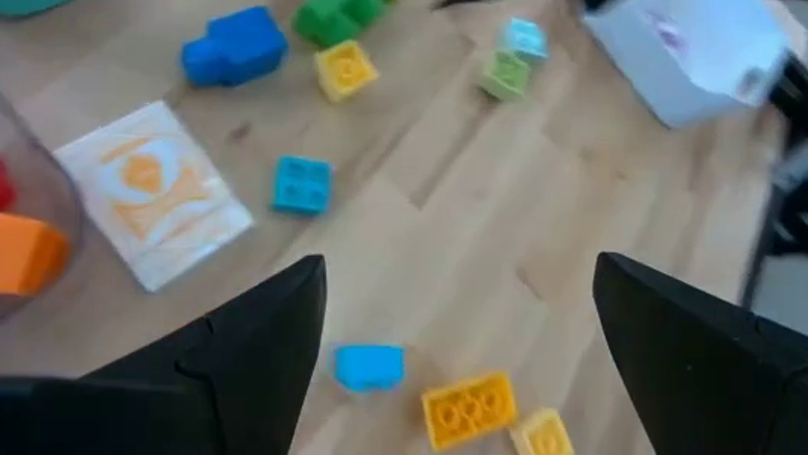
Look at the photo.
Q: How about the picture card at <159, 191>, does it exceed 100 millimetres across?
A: no
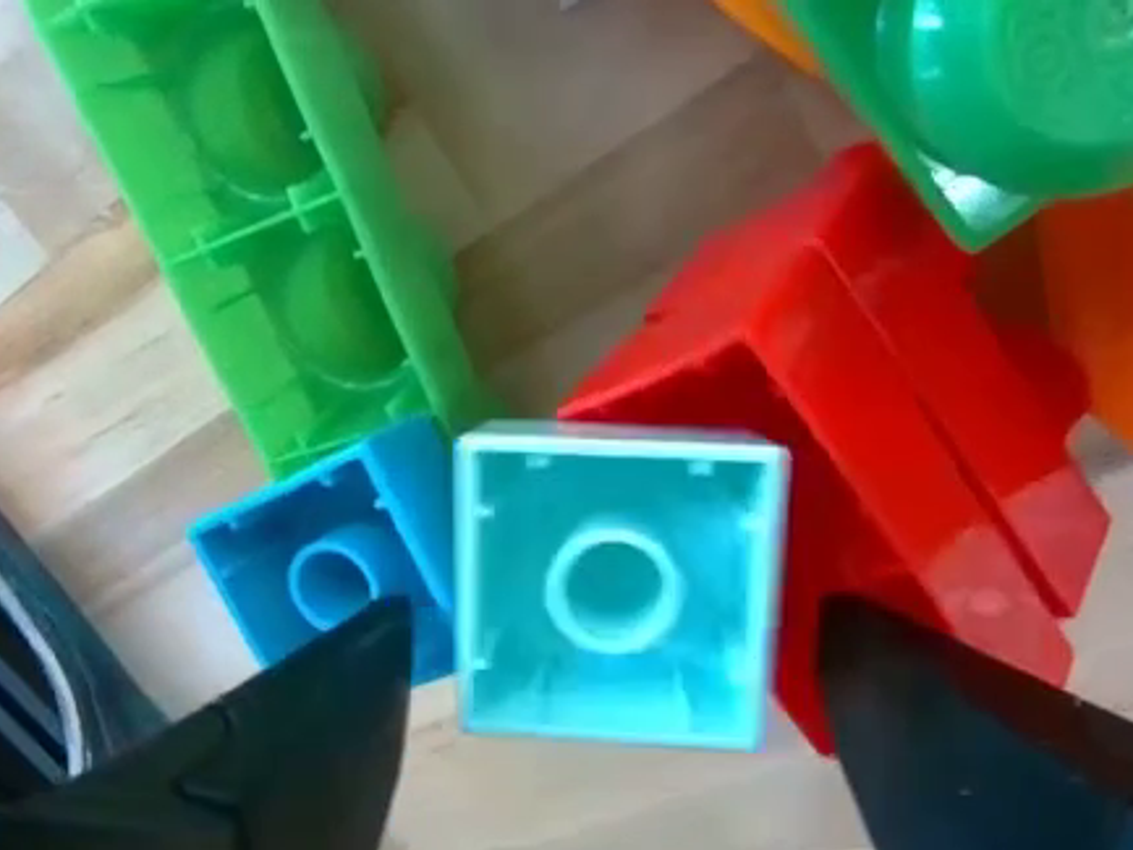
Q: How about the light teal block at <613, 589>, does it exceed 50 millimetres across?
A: no
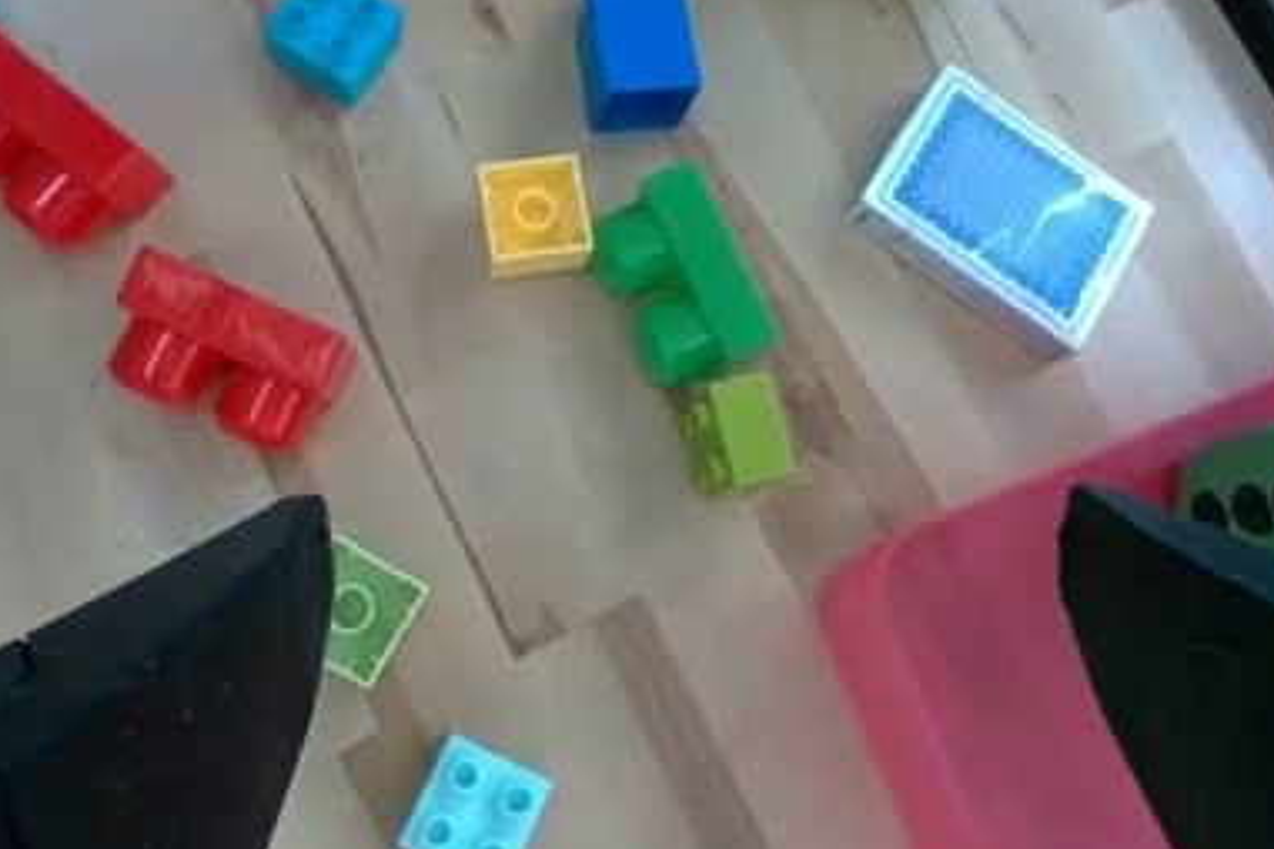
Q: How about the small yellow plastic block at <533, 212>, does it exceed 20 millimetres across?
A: yes
